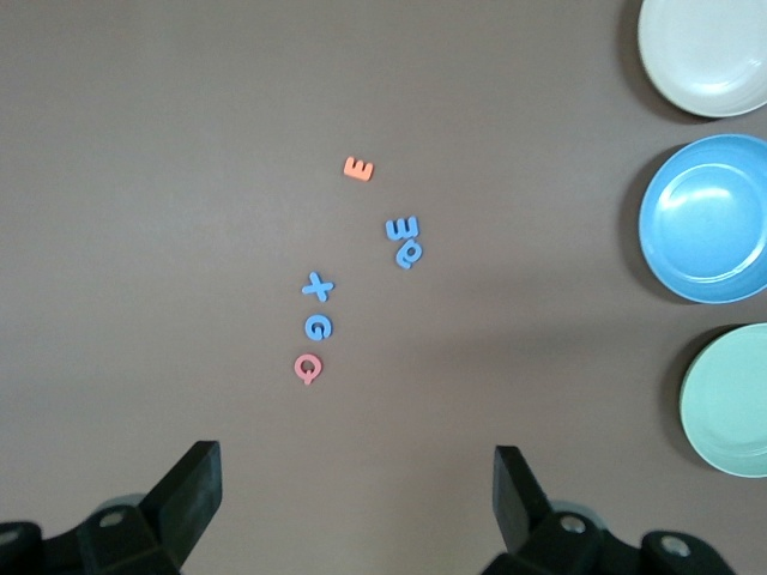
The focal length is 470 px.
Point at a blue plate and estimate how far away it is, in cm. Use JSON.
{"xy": [704, 204], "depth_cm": 55.9}
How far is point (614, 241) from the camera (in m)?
0.570
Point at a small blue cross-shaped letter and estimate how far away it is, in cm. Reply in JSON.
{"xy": [318, 288], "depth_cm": 56.8}
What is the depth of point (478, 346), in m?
0.584
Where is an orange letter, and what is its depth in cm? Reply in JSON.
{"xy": [355, 168], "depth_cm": 55.1}
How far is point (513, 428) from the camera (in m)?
0.597
